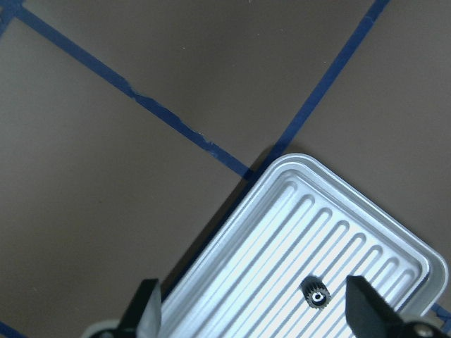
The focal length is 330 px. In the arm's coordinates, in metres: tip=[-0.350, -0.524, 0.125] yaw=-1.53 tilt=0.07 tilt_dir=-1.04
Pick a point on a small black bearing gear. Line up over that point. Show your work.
Small black bearing gear: pixel (317, 295)
Going straight down, the gripper lands at: (232, 224)
Error right in the image ~ 0.076 m
Error up in the image ~ -0.069 m
Image right, in the arm's axes = (cos(yaw), sin(yaw)) = (cos(-1.53), sin(-1.53)) = (0.041, -0.999)
Image up, in the arm's axes = (-sin(yaw), cos(yaw)) = (0.999, 0.041)
Move = error right * image right + error up * image up = 0.076 * (0.041, -0.999) + (-0.069) * (0.999, 0.041) = (-0.066, -0.079) m
New position = tip + move = (-0.350, -0.524) + (-0.066, -0.079) = (-0.416, -0.603) m
Distance to move = sqrt((-0.066)**2 + (-0.079)**2) = 0.103 m
Lined up before moving (within 0.02 m)? 0.103 >= 0.02, so no
